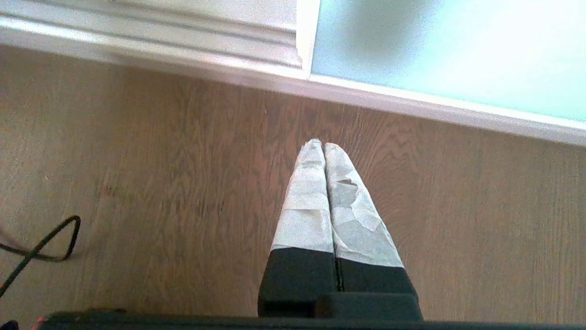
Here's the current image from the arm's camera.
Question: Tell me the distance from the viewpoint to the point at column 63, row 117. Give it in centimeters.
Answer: The depth is 63.4 centimeters.

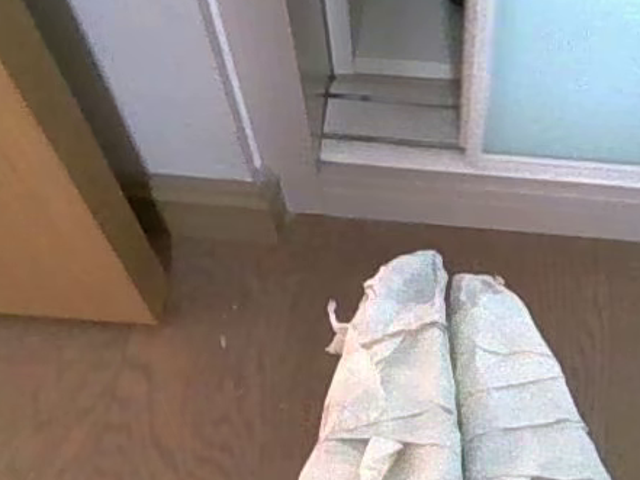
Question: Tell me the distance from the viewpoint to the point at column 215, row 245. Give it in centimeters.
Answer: The depth is 83.1 centimeters.

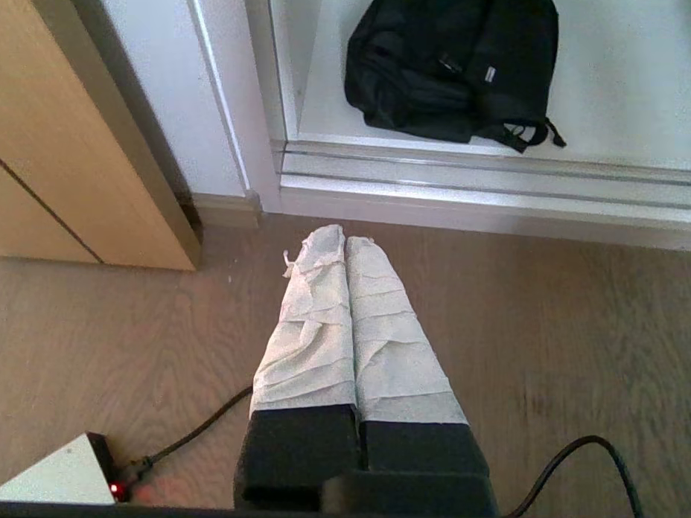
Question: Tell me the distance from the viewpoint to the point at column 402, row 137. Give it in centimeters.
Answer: The depth is 80.0 centimeters.

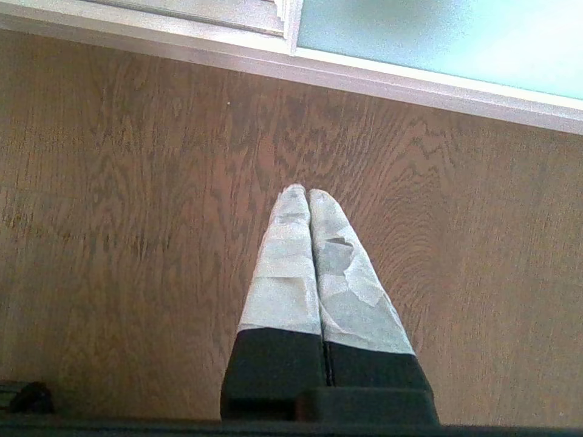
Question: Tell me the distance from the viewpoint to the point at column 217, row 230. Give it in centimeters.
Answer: The depth is 58.3 centimeters.

